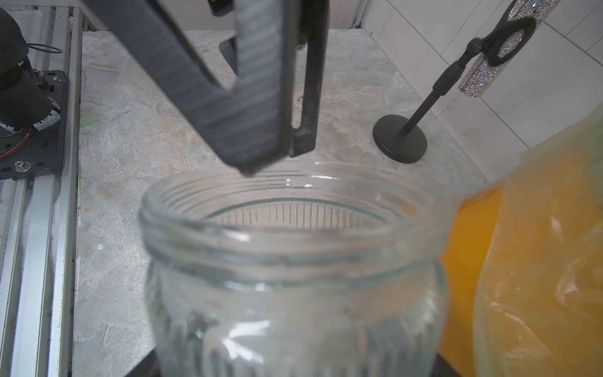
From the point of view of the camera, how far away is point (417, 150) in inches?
17.39

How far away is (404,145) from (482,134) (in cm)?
16.2

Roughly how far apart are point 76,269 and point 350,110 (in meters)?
0.54

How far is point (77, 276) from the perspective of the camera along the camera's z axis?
25.4 centimetres

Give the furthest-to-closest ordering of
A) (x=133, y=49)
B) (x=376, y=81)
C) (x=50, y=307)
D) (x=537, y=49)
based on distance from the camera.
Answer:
(x=376, y=81) → (x=537, y=49) → (x=50, y=307) → (x=133, y=49)

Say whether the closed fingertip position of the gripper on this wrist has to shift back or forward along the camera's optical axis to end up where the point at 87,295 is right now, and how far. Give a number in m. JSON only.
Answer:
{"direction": "forward", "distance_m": 0.152}

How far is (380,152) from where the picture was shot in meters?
0.45

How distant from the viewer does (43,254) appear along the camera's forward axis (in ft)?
0.84

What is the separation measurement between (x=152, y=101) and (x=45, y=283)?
304 mm

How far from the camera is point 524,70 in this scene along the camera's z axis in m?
0.37

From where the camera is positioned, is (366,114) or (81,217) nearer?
(81,217)

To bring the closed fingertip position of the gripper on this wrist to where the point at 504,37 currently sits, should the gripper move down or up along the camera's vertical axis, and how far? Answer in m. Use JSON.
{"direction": "up", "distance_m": 0.249}

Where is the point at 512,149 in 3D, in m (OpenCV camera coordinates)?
(0.421, -0.089, 0.405)

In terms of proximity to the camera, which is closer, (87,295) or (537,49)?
(87,295)

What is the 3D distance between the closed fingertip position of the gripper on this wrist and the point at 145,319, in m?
0.24

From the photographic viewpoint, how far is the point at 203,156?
1.190 feet

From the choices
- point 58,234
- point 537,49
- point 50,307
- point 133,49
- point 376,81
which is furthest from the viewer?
point 376,81

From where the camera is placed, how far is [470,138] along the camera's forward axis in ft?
1.51

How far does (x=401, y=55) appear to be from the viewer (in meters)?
0.59

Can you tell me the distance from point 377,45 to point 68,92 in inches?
30.23

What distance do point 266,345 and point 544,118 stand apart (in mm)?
547

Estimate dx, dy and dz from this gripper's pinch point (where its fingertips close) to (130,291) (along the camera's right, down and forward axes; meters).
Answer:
(-0.198, 0.054, 0.161)

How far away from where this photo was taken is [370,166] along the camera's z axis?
42.4 cm

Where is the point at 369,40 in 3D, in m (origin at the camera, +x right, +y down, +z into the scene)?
(0.242, -0.466, 0.667)

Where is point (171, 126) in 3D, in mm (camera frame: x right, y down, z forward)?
(-219, -123, 381)

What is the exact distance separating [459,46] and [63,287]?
789 mm

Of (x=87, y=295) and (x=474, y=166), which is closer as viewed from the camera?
(x=87, y=295)
